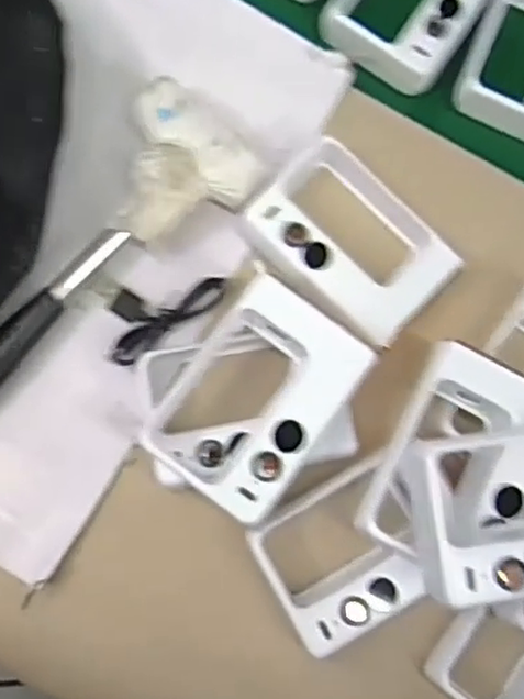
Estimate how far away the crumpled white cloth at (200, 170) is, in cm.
38.1
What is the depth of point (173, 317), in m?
0.373
